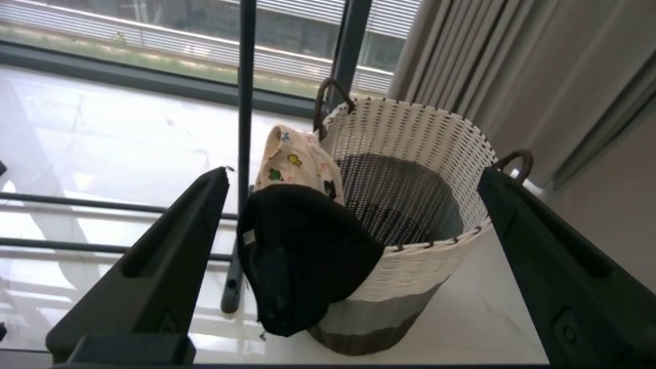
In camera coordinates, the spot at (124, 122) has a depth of 1265 mm.
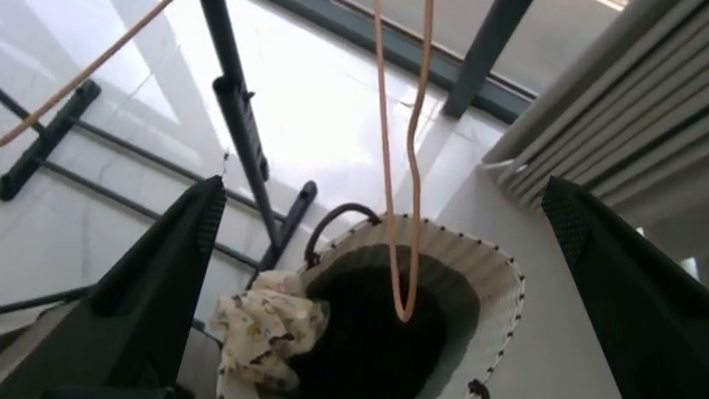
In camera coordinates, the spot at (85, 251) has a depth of 1136 mm.
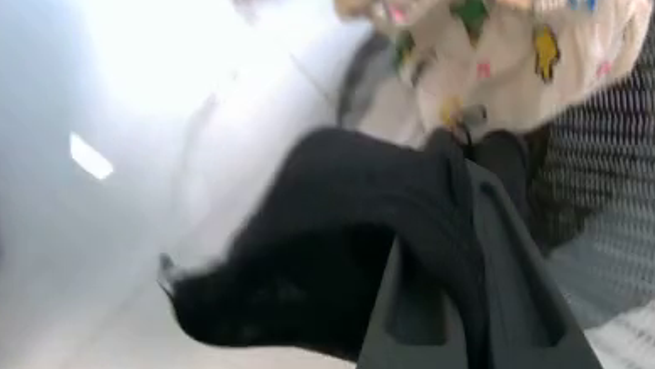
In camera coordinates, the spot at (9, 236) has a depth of 671 mm.
